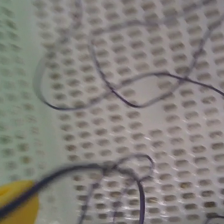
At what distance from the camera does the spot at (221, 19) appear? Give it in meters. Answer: I'd estimate 0.180m.
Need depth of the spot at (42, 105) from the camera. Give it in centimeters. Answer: Somewhere near 23.0cm.
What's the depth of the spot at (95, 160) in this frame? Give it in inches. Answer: I'd estimate 8.8in.
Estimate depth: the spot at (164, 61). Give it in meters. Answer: Around 0.196m.
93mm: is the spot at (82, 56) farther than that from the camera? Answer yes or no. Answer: Yes
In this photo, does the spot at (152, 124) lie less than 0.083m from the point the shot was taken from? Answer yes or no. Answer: No
